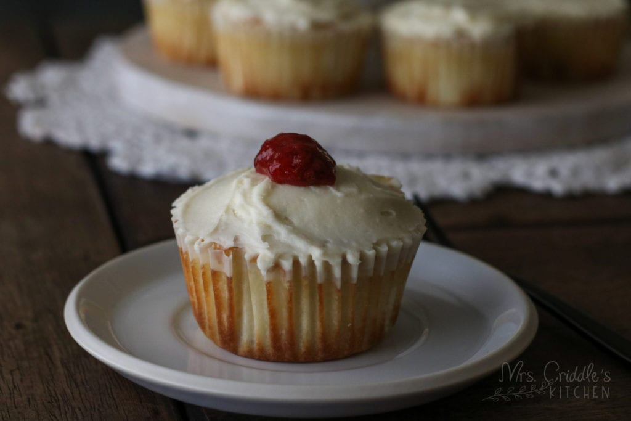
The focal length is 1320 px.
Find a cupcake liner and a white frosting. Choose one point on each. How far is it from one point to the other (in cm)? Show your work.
Cupcake liner: at (295, 299), depth ≈ 38.1 cm
White frosting: at (298, 218), depth ≈ 37.6 cm
Offset in the image plane ≈ 2.4 cm
Depth offset = 38.1 - 37.6 = 0.5 cm
Total distance = sqrt(offset in the image plane^2 + depth offset^2) = sqrt(2.4^2 + 0.5^2) = 2.5 cm
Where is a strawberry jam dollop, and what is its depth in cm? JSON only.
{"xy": [295, 161], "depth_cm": 38.2}
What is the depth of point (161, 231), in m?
0.49
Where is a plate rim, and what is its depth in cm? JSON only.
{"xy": [294, 390], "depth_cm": 33.1}
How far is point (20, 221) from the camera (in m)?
0.51
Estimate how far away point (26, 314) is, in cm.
41.9
